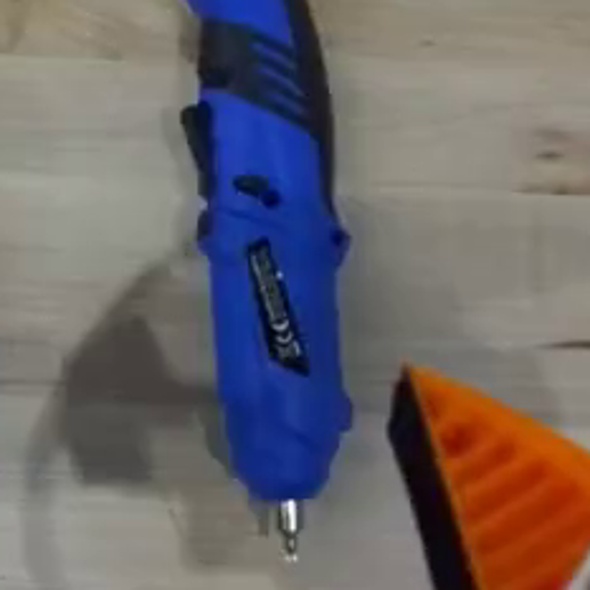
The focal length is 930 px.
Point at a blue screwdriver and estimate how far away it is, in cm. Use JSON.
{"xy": [274, 241], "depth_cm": 33.1}
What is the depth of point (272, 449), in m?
0.335
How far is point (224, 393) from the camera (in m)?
0.343
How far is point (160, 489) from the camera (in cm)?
38.0
